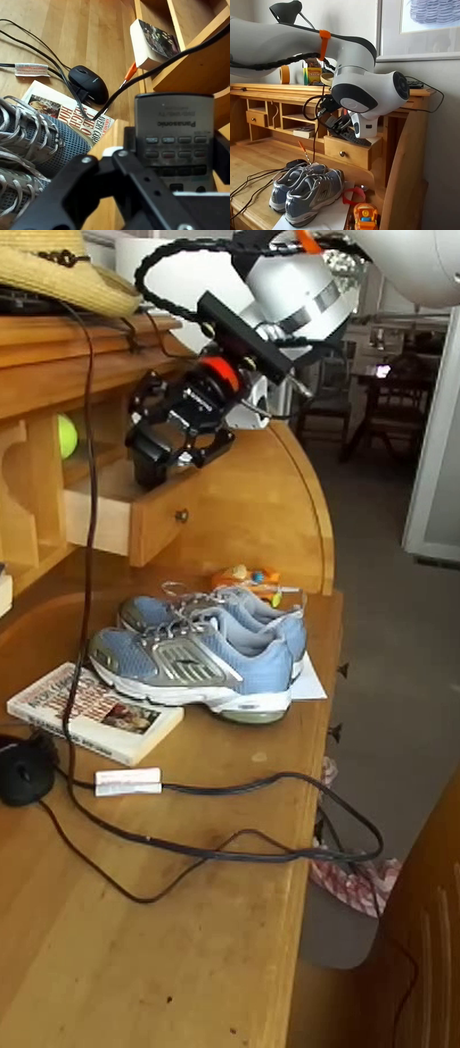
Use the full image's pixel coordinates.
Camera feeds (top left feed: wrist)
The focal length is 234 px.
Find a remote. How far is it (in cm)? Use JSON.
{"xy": [174, 118], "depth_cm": 14.4}
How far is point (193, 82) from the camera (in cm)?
37.9
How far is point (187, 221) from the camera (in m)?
0.071
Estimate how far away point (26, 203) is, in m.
0.269
